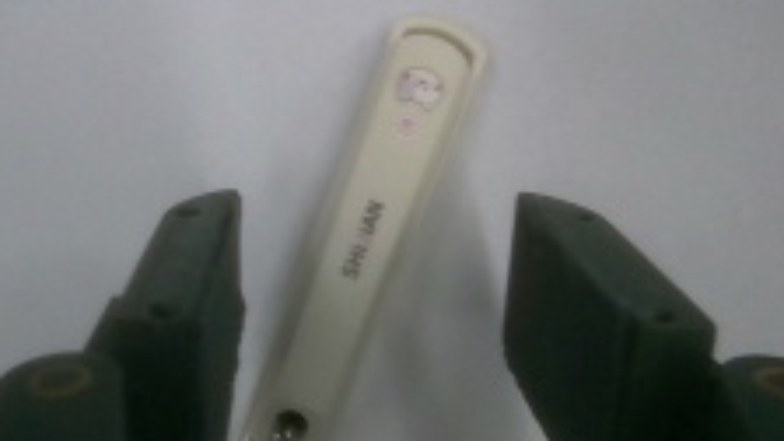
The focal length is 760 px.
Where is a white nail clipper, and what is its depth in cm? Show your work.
Pixel: (418, 99)
Edges: (315, 224), (393, 255)
Size in the image = √((393 − 315)² + (255 − 224)²) = 84 px
Real size ≈ 1.3 cm
Distance from the camera = focal length × real size ÷ size in the image = 760 × 1.3 ÷ 84 = 11.8 cm
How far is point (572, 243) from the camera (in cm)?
8.1
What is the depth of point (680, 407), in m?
0.068
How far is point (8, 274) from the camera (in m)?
0.122
